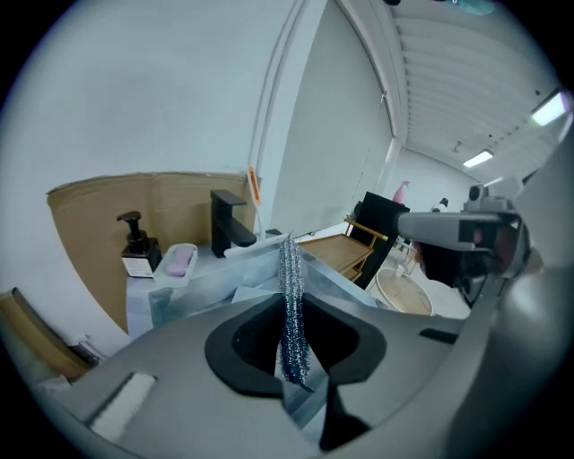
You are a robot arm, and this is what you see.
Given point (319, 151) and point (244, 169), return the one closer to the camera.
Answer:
point (244, 169)
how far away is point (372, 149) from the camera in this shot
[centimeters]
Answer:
162.4 cm
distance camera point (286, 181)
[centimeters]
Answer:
78.5 cm
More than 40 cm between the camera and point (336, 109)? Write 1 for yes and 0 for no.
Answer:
1
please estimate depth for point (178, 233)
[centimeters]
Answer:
31.3 cm
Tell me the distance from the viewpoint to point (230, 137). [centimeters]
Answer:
32.7 cm
